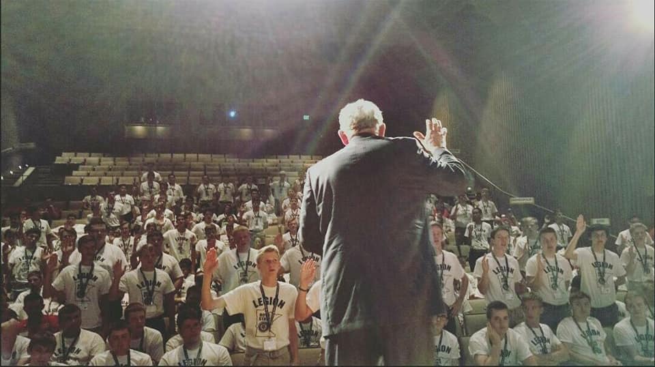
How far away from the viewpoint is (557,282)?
3881 millimetres

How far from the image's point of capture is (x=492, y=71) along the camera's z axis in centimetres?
585

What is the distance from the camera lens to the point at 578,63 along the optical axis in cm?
471

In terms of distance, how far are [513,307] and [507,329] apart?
2.25 feet

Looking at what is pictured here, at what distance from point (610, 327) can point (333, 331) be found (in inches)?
122

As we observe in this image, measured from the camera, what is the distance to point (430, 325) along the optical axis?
134cm

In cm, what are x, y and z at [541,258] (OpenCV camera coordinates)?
(189, 66, 404)

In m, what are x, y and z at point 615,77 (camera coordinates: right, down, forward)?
(2.13, -0.78, 3.38)

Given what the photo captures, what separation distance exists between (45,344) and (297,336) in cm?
161

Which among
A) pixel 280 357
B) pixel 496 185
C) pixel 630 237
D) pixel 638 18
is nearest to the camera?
pixel 638 18

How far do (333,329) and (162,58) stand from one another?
8.36 meters

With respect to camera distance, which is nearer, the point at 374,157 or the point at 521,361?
the point at 374,157

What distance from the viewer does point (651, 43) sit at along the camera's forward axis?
2.40m

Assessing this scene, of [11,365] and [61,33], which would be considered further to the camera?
[61,33]

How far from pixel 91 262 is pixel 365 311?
10.1 ft

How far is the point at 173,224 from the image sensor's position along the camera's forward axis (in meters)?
6.25

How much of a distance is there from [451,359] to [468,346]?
0.15 m

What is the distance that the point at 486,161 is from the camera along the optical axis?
494 centimetres

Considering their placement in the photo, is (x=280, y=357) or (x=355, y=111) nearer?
(x=355, y=111)

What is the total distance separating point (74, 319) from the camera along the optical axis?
10.2 ft

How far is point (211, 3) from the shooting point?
5.44 metres

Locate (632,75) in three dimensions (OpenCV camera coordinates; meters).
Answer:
(1.88, -0.66, 2.81)

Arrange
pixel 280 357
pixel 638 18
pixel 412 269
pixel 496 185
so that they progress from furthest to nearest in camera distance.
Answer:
pixel 496 185 > pixel 280 357 > pixel 638 18 > pixel 412 269
